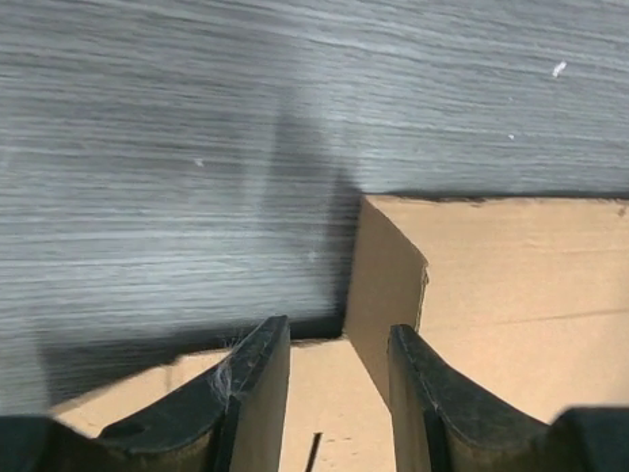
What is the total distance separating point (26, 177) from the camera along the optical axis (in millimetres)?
154

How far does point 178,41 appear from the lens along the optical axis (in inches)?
5.82

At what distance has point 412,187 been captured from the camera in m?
0.197

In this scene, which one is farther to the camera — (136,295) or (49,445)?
(136,295)

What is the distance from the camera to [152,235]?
0.175 meters

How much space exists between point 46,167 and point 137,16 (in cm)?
4.9

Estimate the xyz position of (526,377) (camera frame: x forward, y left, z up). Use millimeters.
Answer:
(263, -109, -73)

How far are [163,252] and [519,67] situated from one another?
5.43 inches

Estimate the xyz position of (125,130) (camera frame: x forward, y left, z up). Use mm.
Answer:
(156, 54, 30)

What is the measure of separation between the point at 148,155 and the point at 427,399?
113mm

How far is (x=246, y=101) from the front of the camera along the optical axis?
6.37 inches

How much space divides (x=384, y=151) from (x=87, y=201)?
0.097 meters

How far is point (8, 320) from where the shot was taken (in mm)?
175

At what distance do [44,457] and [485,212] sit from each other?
7.58 inches

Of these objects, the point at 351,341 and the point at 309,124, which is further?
the point at 351,341

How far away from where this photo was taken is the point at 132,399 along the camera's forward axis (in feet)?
0.646

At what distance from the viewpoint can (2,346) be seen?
0.179m

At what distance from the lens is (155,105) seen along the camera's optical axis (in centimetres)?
15.4

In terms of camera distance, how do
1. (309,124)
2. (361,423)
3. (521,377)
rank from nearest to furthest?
(309,124) < (361,423) < (521,377)

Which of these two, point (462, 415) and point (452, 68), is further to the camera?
point (452, 68)

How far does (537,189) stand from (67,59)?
0.175 m

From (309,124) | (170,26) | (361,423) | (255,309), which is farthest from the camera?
(361,423)

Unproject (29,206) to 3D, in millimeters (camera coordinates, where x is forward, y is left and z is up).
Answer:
(158, 83, 8)
